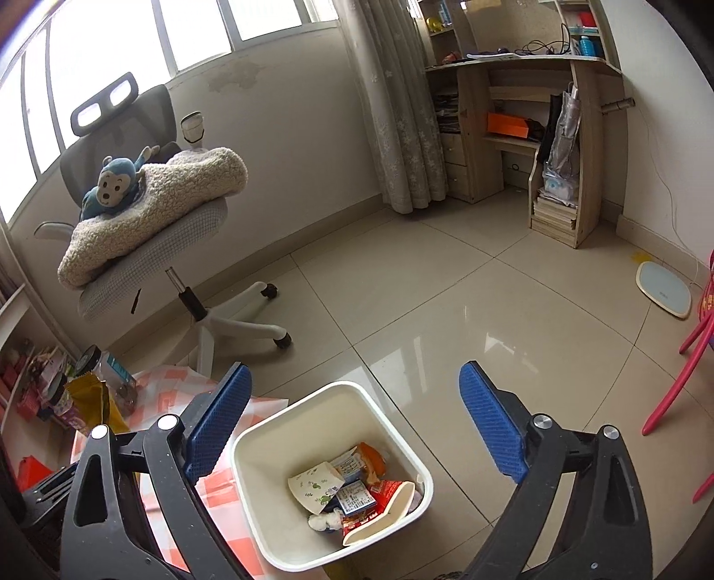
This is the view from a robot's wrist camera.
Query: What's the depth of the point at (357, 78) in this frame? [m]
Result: 0.928
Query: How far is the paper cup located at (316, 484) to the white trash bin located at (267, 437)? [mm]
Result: 123
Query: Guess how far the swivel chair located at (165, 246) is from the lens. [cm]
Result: 46.9
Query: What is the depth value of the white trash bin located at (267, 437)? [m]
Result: 0.355
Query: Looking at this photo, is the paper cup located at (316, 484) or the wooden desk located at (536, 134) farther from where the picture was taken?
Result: wooden desk
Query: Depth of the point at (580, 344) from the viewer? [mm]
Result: 540
